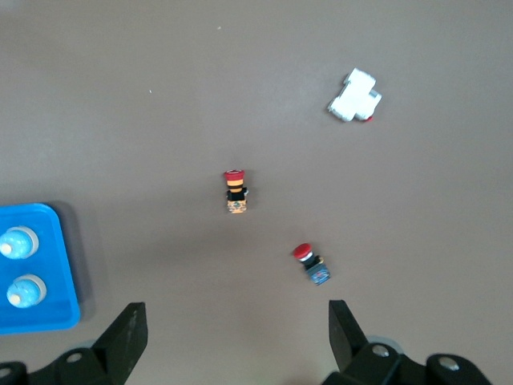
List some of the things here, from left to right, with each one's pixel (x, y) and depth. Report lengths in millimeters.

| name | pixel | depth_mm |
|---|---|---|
| light blue bottle | [19, 242] | 592 |
| light blue bottle | [27, 290] | 610 |
| blue plastic tray | [60, 310] | 646 |
| toy figure | [236, 193] | 573 |
| toy figure | [314, 265] | 593 |
| white toy | [357, 99] | 527 |

